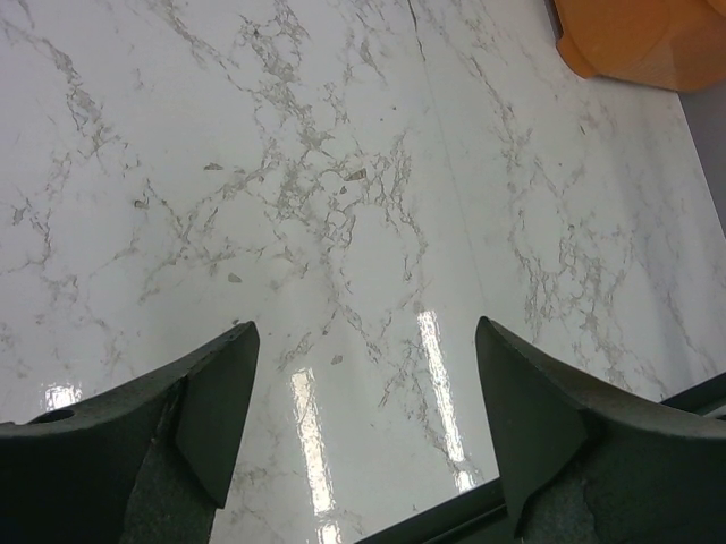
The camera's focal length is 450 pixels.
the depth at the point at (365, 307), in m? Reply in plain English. Seen from the camera, the point at (365, 307) lies at a depth of 0.386 metres.
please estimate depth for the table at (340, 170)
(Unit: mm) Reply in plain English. In camera coordinates, the table at (340, 170) has a depth of 404 millimetres.
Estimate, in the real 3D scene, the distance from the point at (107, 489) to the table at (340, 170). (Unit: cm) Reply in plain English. The real-world distance between the point at (107, 489) and the table at (340, 170) is approximately 36.2 centimetres.
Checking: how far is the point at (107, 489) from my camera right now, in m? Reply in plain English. The estimated depth of the point at (107, 489) from the camera is 0.064 metres.
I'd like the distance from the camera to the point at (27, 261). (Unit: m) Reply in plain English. From the lens, the point at (27, 261) is about 0.285 metres away.
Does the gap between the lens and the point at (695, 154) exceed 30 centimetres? Yes.
